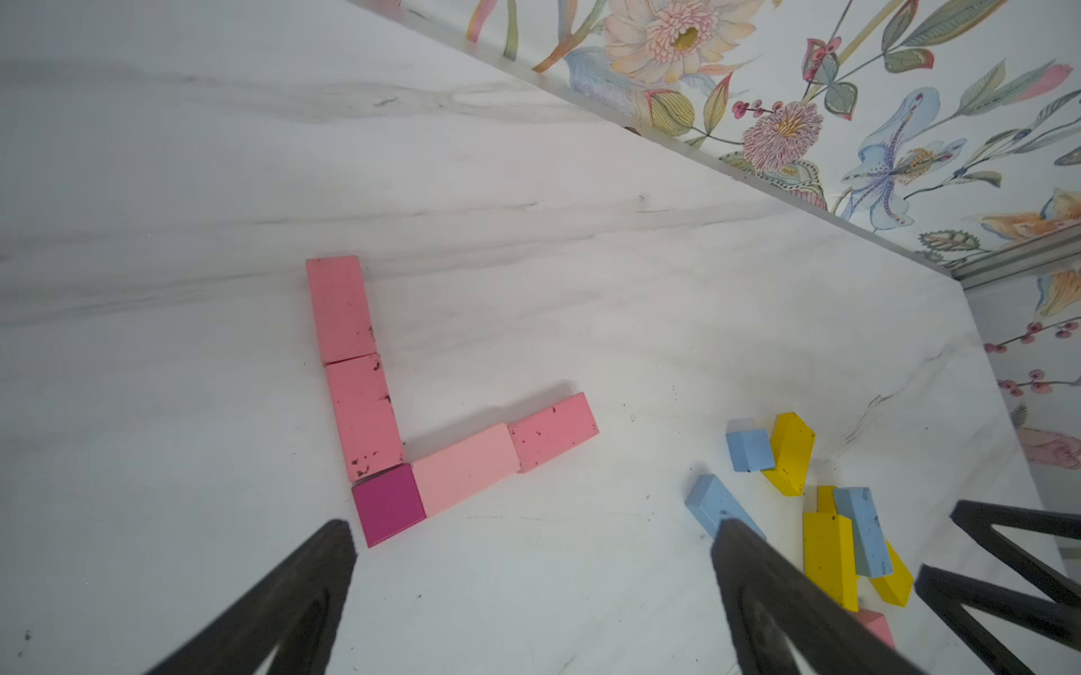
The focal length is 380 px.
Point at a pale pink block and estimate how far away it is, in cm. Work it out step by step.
Position in the image: (335, 279)
Edges: (330, 257), (349, 358)
Span in the image = sqrt((349 - 330)^2 + (358 - 257)^2) = 103 px
Actual span: about 5.8 cm
Depth = focal length * actual span / span in the image = 380 * 5.8 / 103 = 21.4 cm
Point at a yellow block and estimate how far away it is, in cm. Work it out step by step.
Position in the image: (794, 437)
Edges: (780, 490), (798, 416)
Span in the image = sqrt((798 - 780)^2 + (490 - 416)^2) = 76 px
Actual span: about 6.3 cm
Depth = focal length * actual span / span in the image = 380 * 6.3 / 76 = 31.5 cm
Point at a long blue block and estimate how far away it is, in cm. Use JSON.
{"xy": [853, 500], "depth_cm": 30.6}
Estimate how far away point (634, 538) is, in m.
0.26
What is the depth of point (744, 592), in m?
0.08
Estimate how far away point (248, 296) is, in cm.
21.5
